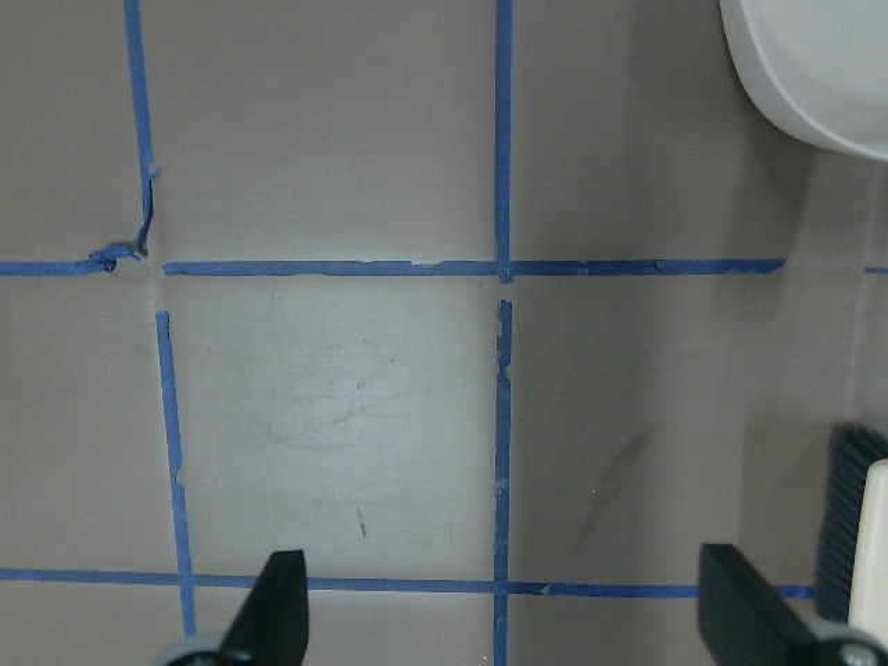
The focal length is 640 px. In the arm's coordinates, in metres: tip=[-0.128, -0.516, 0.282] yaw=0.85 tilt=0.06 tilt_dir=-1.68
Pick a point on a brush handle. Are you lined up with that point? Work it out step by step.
Brush handle: pixel (867, 613)
Where the gripper would land: (487, 357)
Offset right in the image ~ 0.242 m
Offset up in the image ~ -0.164 m
Image right, in the arm's axes = (cos(yaw), sin(yaw)) = (cos(0.85), sin(0.85)) = (0.660, 0.751)
Image up, in the arm's axes = (-sin(yaw), cos(yaw)) = (-0.751, 0.660)
Move = offset right * image right + offset up * image up = 0.242 * (0.660, 0.751) + (-0.164) * (-0.751, 0.660) = (0.283, 0.074) m
New position = tip + move = (-0.128, -0.516) + (0.283, 0.074) = (0.155, -0.442) m
Distance to move = sqrt(0.283**2 + 0.074**2) = 0.293 m
Lined up (within 0.02 m)? 0.293 >= 0.02, so no
